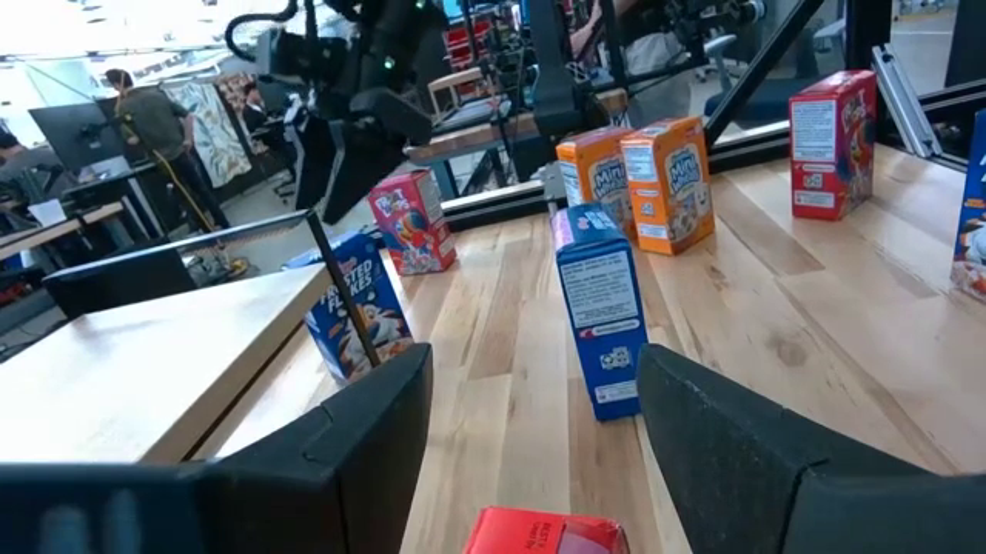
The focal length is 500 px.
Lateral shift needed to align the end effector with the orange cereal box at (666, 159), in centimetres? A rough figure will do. The horizontal offset in the image from the tool tip to the orange cereal box at (666, 159) is 15 centimetres right.
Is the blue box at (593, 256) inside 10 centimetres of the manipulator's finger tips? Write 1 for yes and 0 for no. 0
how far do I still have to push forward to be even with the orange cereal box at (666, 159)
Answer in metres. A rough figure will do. Moving straight along its axis, the tool tip reaches the level of the orange cereal box at (666, 159) after 0.39 metres.
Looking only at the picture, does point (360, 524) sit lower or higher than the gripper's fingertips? In the picture, point (360, 524) appears lower than the gripper's fingertips.
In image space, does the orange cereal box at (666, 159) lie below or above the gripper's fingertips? The orange cereal box at (666, 159) appears above the gripper's fingertips in the camera image.
